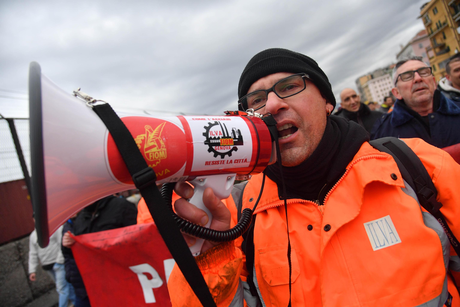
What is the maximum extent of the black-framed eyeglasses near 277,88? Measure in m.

Roughly 0.15 meters.

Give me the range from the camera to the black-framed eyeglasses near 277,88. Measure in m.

Approximately 0.54 meters.

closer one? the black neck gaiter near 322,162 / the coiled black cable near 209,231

The coiled black cable is in front.

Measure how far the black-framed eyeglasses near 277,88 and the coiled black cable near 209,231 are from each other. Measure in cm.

approx 30 centimeters

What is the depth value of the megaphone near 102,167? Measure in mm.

321 millimeters, roughly.

